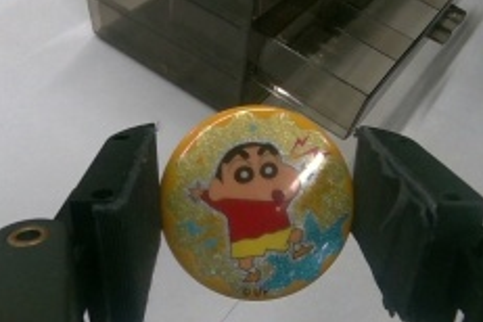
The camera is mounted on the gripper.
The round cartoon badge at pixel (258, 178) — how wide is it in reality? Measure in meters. 0.039
